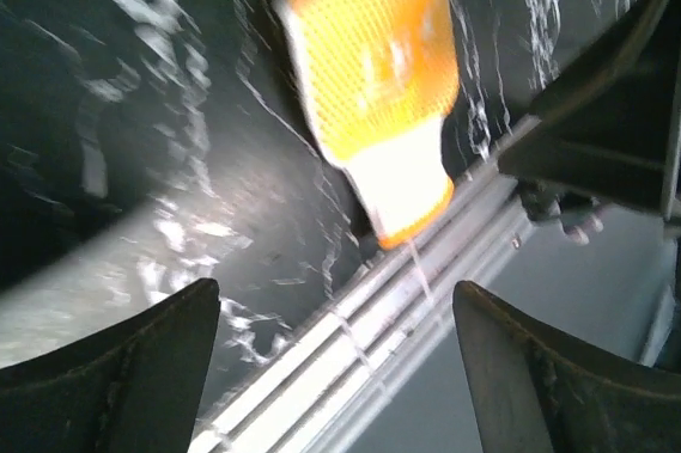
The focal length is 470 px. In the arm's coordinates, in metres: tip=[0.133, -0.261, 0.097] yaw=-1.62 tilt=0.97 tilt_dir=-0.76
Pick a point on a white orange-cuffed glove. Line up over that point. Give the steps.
White orange-cuffed glove: at (364, 11)
Going straight down, the gripper lands at: (206, 246)
Gap right in the image ≈ 0.069 m
Gap up in the image ≈ 0.105 m
Image right, in the arm's axes = (cos(yaw), sin(yaw)) = (cos(-1.62), sin(-1.62)) = (-0.049, -0.999)
Image up, in the arm's axes = (-sin(yaw), cos(yaw)) = (0.999, -0.049)
Move = gap right × image right + gap up × image up = 0.069 × (-0.049, -0.999) + 0.105 × (0.999, -0.049) = (0.102, -0.074) m
New position = tip + move = (0.133, -0.261) + (0.102, -0.074) = (0.235, -0.335) m
Distance to move = √(0.102² + (-0.074)²) = 0.126 m
Lined up before the move (within 0.02 m)? 0.126 ≥ 0.02, so no
